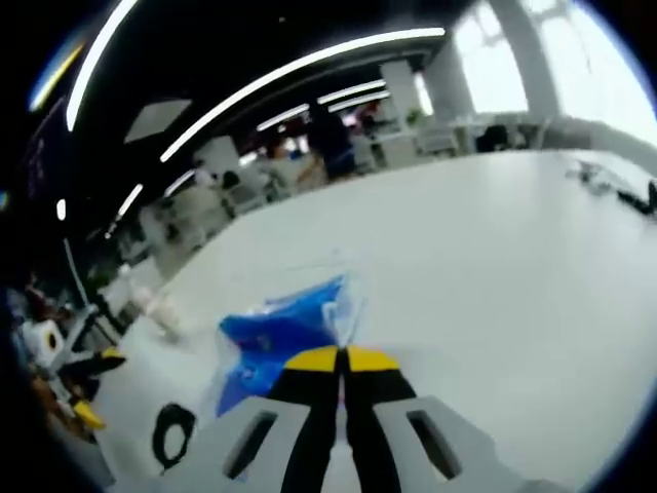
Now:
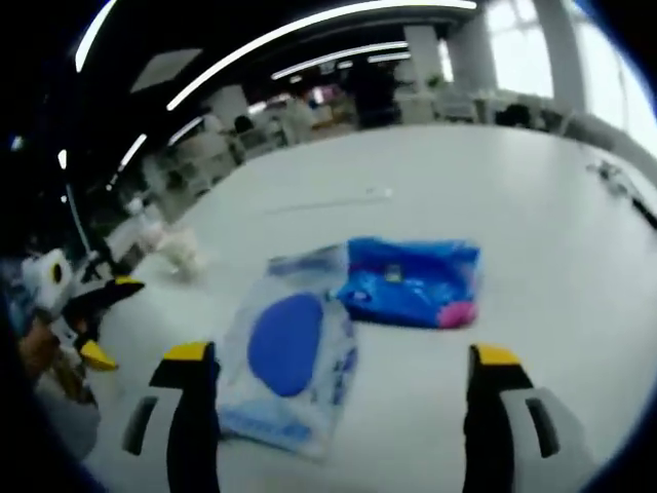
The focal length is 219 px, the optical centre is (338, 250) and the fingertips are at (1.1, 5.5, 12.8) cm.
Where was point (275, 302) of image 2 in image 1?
[235, 366]
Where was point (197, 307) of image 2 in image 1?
[182, 368]
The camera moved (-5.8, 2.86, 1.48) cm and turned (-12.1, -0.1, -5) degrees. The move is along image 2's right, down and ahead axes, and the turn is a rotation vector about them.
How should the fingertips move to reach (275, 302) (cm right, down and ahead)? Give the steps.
In image 1: (235, 366)
Lens distortion: too large to triangulate
Estimated depth ~ 23.2 cm
Right of the camera ~ -6.9 cm
Down from the camera ~ 5.8 cm
Offset = (right, down, depth) - fingertips = (-6.9, 5.8, 23.2) - (1.1, 5.5, 12.8) = (-8.0, 0.3, 10.4) cm
Between the fingers? no
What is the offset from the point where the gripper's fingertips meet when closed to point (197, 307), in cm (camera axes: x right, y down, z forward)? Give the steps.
In image 1: (182, 368)
Lens distortion: too large to triangulate
Estimated depth ~ 27.1 cm
Right of the camera ~ -21.1 cm
Down from the camera ~ 8.6 cm
Offset = (right, down, depth) - fingertips = (-21.1, 8.6, 27.1) - (1.1, 5.5, 12.8) = (-22.2, 3.1, 14.3) cm
Between the fingers? no
